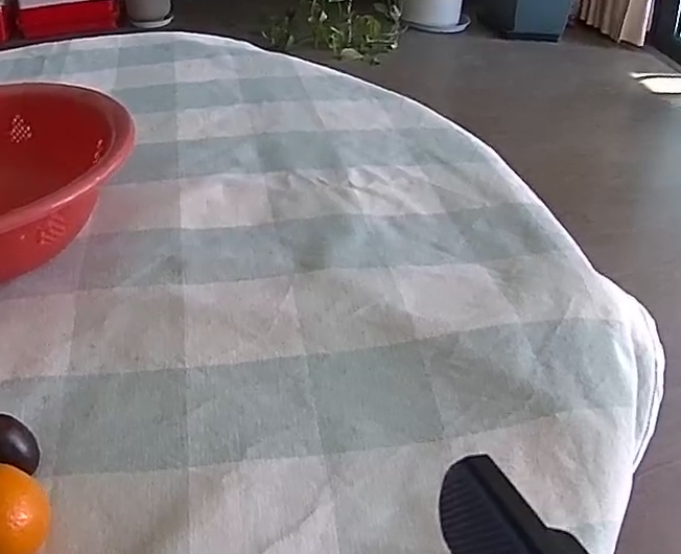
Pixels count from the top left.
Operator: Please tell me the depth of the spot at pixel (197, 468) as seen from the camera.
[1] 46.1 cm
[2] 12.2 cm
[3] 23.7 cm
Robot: [3] 23.7 cm
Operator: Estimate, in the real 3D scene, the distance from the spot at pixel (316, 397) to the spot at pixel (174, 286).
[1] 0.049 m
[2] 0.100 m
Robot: [2] 0.100 m
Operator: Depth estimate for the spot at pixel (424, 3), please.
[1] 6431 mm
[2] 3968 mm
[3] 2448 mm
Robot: [3] 2448 mm
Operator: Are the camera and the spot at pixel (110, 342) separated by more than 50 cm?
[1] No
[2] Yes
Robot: [1] No
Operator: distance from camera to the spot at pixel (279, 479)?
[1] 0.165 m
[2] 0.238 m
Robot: [2] 0.238 m
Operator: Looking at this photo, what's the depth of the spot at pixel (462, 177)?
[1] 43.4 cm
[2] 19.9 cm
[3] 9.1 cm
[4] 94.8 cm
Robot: [1] 43.4 cm
